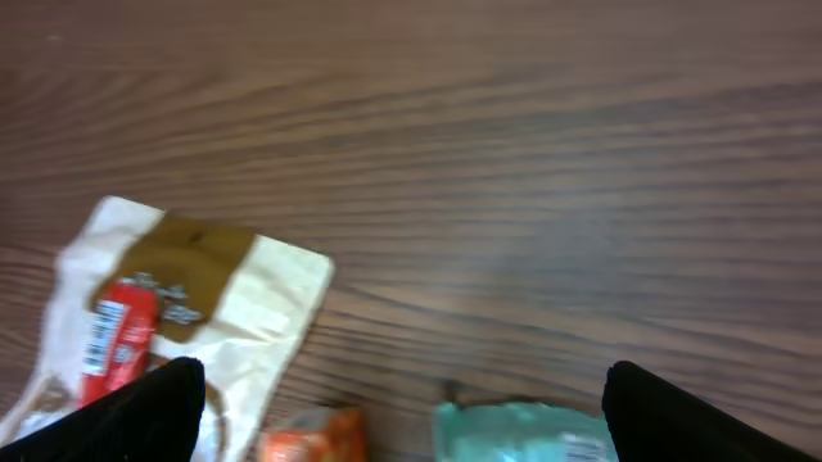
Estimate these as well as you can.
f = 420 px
<question>Please say which is closer to the gripper's fingertips: the snack bag seen at column 240, row 282 or the orange snack packet seen at column 321, row 436.</question>
<answer>the orange snack packet</answer>
<question>Compare the teal packet seen at column 509, row 431 and the barcode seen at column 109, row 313: which one is closer to the gripper's fingertips?</question>
<answer>the teal packet</answer>
